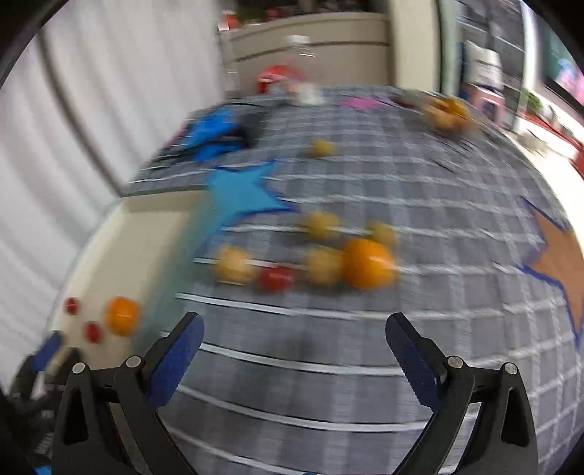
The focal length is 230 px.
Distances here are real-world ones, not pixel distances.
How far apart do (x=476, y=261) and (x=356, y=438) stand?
0.165m

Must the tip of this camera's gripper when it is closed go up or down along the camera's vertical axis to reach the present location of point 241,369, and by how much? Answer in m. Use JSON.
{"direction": "down", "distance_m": 0.046}

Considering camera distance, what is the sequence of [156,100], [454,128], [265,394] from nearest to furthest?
[265,394] → [454,128] → [156,100]

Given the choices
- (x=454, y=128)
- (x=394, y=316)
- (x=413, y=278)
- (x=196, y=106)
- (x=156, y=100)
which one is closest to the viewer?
(x=394, y=316)

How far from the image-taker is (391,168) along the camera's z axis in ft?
0.762

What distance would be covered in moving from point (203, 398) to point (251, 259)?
121mm

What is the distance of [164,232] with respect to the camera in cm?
23.4

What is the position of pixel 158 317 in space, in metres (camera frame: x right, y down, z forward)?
(-0.112, 0.056, 0.156)

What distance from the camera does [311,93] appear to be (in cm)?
38.4

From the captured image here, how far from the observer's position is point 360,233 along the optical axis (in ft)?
0.613

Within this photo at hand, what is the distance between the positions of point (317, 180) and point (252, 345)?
0.180 metres

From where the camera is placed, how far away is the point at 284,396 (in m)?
0.123

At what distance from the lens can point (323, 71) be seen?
1.126 m

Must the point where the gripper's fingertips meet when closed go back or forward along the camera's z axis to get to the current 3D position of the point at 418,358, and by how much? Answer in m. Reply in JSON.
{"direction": "back", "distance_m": 0.059}

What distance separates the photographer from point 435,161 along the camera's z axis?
0.754 ft

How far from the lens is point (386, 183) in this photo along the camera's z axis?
0.717ft

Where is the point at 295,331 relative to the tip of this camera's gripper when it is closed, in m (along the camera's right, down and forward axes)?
(0.000, 0.020, 0.019)

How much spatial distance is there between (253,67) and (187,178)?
1387mm

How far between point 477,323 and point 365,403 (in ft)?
0.331

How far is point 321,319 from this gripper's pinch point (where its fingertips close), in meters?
0.030

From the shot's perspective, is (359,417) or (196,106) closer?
(359,417)

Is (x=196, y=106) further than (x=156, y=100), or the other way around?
(x=196, y=106)

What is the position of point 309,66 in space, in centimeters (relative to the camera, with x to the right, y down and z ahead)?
(10.0, -119.1, 110.8)

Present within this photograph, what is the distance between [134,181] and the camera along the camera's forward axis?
34.7 cm

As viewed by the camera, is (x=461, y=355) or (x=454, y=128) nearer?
(x=461, y=355)

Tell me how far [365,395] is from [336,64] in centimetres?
162.1

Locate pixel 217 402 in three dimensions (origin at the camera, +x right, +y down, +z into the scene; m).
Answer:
(-0.053, 0.106, 0.124)
